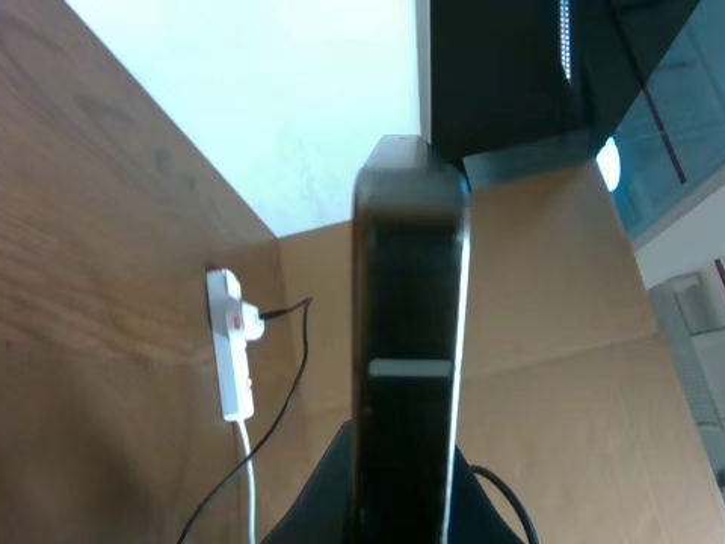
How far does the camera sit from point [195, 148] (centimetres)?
That's 76.8 cm.
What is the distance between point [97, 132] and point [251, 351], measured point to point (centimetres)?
They're about 42.9 cm apart.
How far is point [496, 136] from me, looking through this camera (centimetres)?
Estimated at 97.6 cm.
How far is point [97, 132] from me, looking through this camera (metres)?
Its depth is about 0.505 m.
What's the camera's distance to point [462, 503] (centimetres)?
It's 6.2 cm away.
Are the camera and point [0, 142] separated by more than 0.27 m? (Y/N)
Y
